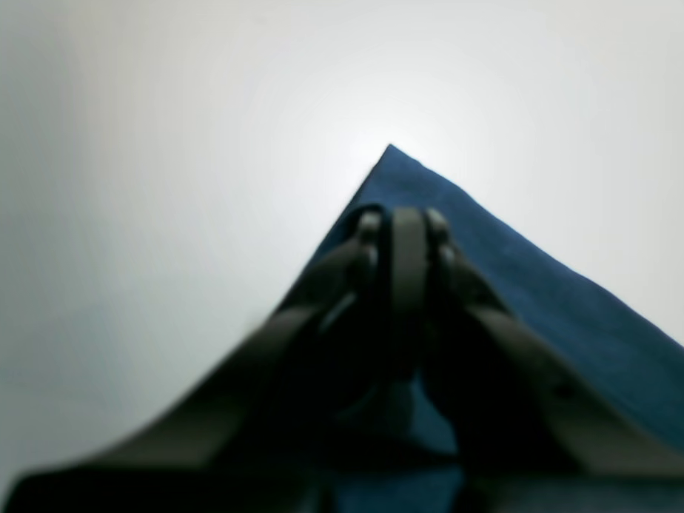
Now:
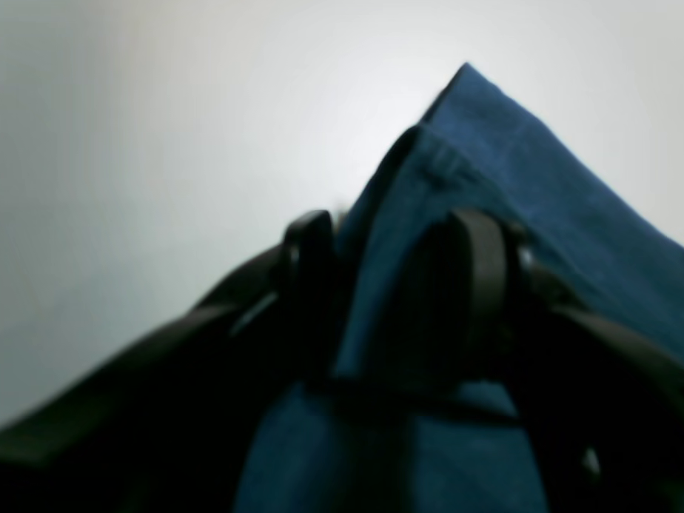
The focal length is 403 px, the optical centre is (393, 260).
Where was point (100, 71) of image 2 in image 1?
[80, 173]
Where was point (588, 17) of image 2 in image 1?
[508, 86]
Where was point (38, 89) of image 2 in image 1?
[28, 193]
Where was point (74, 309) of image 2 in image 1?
[61, 379]
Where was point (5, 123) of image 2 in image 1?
[0, 224]
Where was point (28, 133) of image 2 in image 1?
[20, 231]
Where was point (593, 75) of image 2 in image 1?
[515, 136]
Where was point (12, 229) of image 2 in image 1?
[7, 313]
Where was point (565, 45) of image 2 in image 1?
[488, 112]
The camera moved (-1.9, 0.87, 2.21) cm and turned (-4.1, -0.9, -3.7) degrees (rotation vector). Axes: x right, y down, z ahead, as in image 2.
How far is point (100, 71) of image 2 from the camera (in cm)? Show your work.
In image 1: (80, 173)
Lens distortion: small
Corrected for the turn = (80, 173) rotated by (4.1, 0.9, 3.7) degrees = (91, 123)
Disparity in y = 123 - 71 = 52 px
Pixels from centre = 123 - 260 = -137 px
Depth = (focal length * move down - pixels from centre * move ahead) / disparity = (403 * 0.87 - (-137) * 2.21) / 52 = (350.61 - (-302.77)) / 52 = 653.38 / 52 = 12.6 cm
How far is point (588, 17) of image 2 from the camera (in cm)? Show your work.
In image 1: (508, 86)
Lens distortion: small
Corrected for the turn = (508, 86) rotated by (4.1, 0.9, 3.7) degrees = (531, 58)
Disparity in x = 531 - 588 = -57 px
Pixels from centre = 531 - 393 = 138 px
Depth = (focal length * move right - pixels from centre * move ahead) / disparity = (403 * (-1.9) - 138 * 2.21) / (-57) = (-765.7 - 304.98) / (-57) = -1070.68 / (-57) = 18.8 cm
